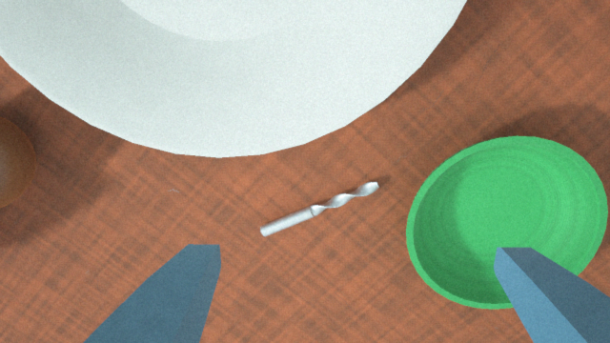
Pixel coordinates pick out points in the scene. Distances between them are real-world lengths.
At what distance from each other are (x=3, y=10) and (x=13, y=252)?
12.6 cm

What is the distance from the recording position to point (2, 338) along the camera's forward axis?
252mm

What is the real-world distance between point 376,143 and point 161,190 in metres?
0.10

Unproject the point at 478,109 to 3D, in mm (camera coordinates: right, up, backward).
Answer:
(75, 27, -191)

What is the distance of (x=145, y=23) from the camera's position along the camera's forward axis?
0.18 metres

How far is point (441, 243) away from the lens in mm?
210

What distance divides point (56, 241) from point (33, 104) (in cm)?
7.1

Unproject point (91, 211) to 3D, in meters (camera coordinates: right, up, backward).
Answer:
(-0.105, -0.020, -0.219)

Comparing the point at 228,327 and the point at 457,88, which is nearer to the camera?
the point at 457,88

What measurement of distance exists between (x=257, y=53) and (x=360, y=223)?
0.303 ft

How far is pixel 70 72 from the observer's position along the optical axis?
175 mm

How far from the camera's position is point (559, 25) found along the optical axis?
0.582 feet

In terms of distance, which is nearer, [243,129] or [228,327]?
[243,129]

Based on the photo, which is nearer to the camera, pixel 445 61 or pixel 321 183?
pixel 445 61

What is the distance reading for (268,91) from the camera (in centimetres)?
17.9

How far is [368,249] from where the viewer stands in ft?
0.72

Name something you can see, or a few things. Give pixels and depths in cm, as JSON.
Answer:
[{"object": "bowl", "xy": [503, 211], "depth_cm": 20.4}]

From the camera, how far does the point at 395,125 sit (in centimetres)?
19.6
